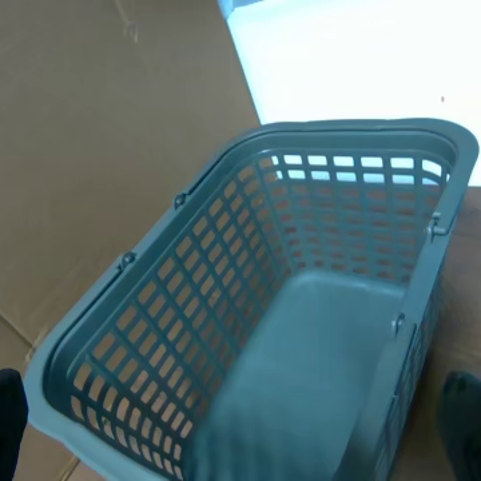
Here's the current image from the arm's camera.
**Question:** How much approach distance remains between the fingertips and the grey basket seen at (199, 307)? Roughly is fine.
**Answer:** 38 cm.

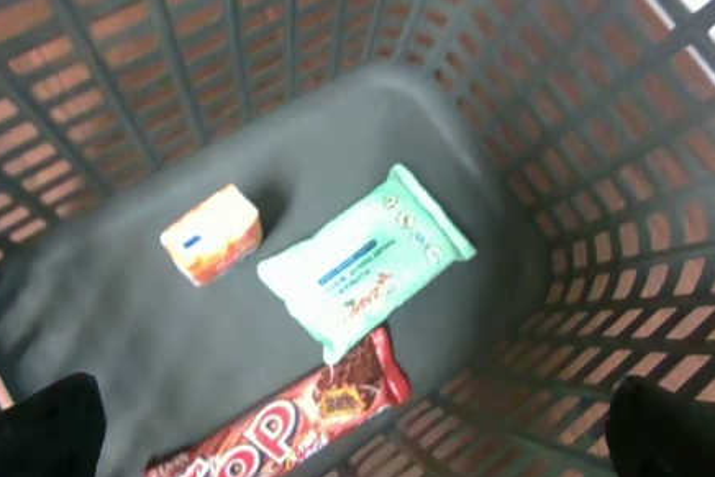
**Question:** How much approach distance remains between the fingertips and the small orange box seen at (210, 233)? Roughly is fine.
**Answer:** 20 cm.

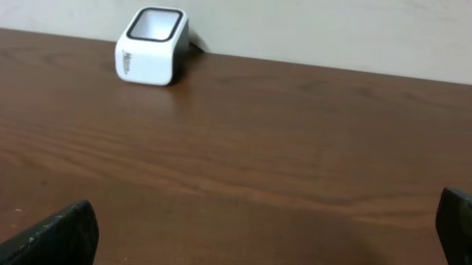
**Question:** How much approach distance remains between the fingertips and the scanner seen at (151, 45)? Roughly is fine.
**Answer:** 39 cm.

